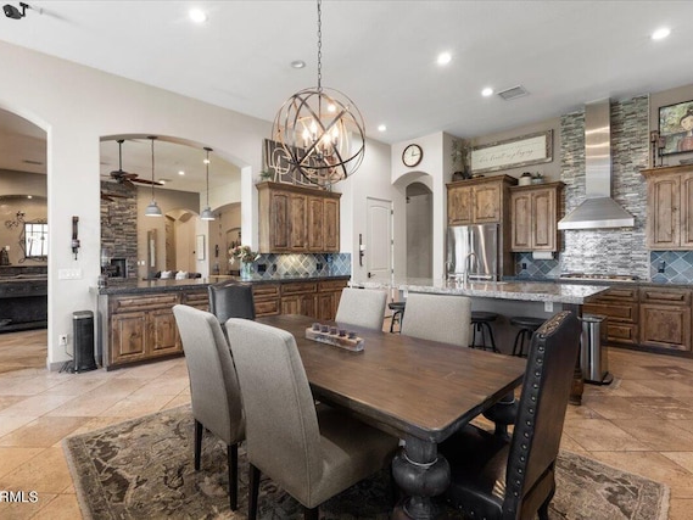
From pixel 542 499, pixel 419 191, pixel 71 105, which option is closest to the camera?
pixel 542 499

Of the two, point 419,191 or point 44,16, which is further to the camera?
point 419,191

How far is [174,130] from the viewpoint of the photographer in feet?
15.6

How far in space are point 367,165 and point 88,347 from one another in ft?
16.4

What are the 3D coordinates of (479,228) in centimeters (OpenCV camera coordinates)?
(220, -52, 607)

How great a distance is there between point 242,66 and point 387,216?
3.83 m

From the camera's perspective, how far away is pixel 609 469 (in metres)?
2.20

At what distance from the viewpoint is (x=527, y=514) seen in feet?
4.30

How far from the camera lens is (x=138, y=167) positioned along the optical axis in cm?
834

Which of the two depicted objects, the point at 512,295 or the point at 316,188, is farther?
the point at 316,188

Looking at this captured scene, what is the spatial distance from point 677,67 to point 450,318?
4.58m

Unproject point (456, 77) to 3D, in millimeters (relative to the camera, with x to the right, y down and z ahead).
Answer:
(1342, -2239, 4488)

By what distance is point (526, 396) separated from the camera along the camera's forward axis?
3.89ft

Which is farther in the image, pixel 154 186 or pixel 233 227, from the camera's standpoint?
pixel 233 227

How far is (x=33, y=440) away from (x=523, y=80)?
237 inches

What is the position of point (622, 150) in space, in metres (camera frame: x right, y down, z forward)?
(3.97, -1.57, 5.30)

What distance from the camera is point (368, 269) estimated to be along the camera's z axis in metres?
6.70

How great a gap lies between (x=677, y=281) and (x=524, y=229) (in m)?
2.00

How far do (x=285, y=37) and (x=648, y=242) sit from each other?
5173mm

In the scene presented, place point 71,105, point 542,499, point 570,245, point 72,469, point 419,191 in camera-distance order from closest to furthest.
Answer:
1. point 542,499
2. point 72,469
3. point 71,105
4. point 570,245
5. point 419,191

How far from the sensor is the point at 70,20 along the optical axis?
327cm

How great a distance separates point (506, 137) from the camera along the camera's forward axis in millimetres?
6473

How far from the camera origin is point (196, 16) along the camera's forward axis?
127 inches
